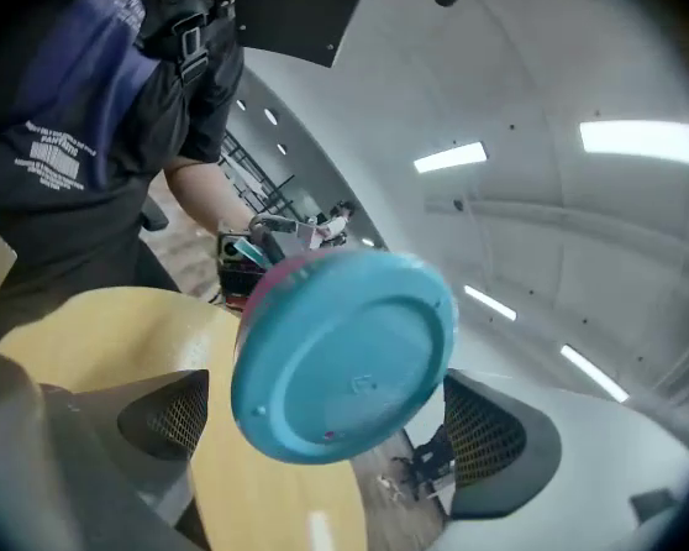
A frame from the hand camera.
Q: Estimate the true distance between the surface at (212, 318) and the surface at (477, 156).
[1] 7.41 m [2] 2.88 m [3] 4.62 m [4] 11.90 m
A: 2
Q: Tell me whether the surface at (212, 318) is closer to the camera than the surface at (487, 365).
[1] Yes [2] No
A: 1
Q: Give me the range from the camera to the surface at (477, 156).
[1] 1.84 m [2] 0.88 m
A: 1
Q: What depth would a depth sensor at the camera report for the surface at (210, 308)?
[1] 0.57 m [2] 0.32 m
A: 2
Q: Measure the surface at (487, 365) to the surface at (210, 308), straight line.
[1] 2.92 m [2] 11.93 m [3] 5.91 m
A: 3
